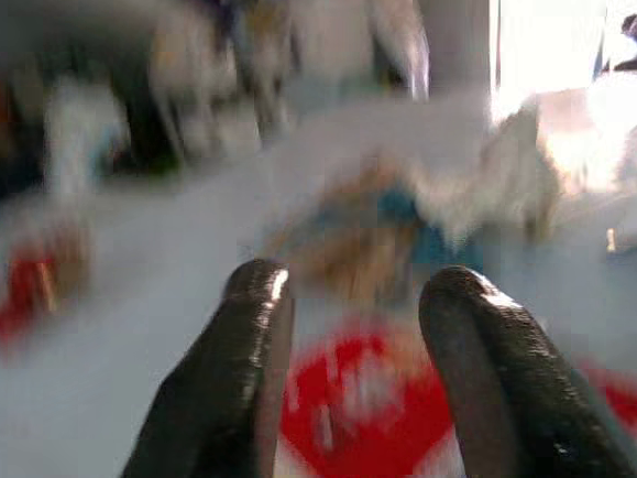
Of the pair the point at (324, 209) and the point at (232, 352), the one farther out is the point at (324, 209).
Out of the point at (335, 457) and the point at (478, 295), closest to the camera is the point at (478, 295).
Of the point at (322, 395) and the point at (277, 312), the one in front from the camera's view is the point at (277, 312).
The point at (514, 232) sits 284 mm from the camera.
